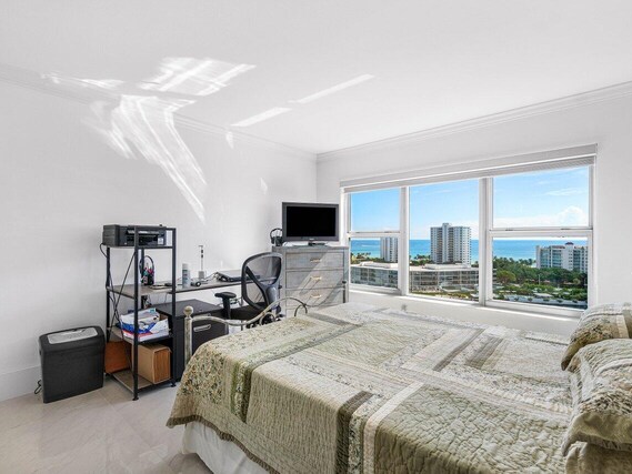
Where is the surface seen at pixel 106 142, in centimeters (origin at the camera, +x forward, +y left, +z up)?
(312, 194, 87)

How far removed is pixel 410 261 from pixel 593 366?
316cm

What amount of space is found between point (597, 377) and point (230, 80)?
9.48ft

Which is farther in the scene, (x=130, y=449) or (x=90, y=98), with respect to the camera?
(x=90, y=98)

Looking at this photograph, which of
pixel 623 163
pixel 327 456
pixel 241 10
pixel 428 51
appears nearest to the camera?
pixel 327 456

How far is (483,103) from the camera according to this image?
315 centimetres

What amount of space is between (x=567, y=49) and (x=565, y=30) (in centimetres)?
26

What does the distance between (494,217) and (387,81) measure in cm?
198

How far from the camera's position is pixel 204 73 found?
2648mm

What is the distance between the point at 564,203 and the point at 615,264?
2.29ft

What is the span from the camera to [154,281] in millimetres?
3314

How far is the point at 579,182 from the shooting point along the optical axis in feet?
10.4

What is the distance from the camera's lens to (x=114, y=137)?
3172 mm

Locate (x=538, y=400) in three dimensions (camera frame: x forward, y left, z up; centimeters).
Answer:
(126, -84, -62)

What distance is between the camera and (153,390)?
2.84 metres

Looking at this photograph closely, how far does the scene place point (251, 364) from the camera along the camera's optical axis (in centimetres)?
161

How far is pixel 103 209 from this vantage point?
312 centimetres

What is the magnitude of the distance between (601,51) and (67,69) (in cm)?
387

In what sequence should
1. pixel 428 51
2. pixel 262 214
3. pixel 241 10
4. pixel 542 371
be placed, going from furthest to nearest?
1. pixel 262 214
2. pixel 428 51
3. pixel 241 10
4. pixel 542 371

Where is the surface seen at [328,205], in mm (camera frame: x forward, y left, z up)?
(4464, -163, 415)

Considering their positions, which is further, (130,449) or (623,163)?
(623,163)

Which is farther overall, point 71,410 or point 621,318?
point 71,410

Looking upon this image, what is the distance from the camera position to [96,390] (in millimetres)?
2799
